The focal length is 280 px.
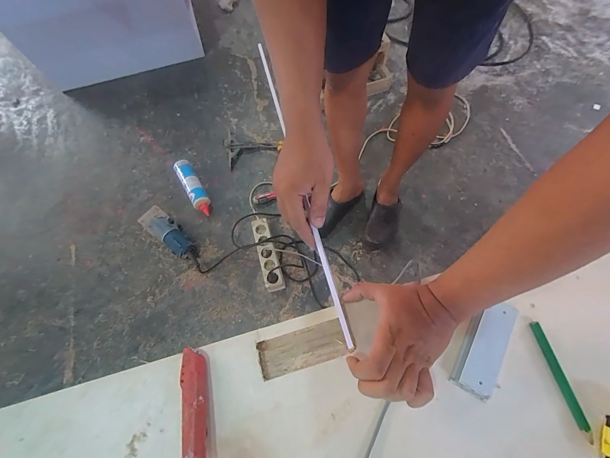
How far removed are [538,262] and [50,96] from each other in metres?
2.037

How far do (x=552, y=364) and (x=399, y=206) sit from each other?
0.755 meters

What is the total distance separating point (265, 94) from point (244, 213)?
63.8cm

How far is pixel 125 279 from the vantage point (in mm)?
1029

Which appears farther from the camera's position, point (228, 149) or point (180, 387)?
point (228, 149)

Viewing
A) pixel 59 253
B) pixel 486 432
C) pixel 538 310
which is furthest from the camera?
pixel 59 253

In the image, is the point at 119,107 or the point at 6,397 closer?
the point at 6,397

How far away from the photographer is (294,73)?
36.8 cm

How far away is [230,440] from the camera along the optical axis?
1.134 feet

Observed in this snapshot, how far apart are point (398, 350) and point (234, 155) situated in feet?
3.526

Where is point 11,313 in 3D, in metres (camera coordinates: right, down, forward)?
(-1.047, 0.300, 1.012)

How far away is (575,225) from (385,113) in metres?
1.211

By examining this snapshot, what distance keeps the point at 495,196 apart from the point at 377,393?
103.2 centimetres

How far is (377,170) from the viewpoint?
116.8 cm

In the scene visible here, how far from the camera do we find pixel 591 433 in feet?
1.091

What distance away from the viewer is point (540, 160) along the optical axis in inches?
46.25

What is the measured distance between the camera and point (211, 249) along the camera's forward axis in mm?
1049

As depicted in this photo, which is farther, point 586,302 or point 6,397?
point 6,397

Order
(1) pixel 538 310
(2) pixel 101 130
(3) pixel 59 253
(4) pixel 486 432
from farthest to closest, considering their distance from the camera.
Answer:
(2) pixel 101 130 → (3) pixel 59 253 → (1) pixel 538 310 → (4) pixel 486 432

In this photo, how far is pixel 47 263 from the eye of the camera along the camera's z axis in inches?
42.19

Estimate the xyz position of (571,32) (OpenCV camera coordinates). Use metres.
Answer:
(1.388, -1.020, 1.477)

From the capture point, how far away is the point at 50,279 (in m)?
1.050

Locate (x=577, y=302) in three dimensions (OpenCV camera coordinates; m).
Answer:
(0.373, 0.100, 0.389)
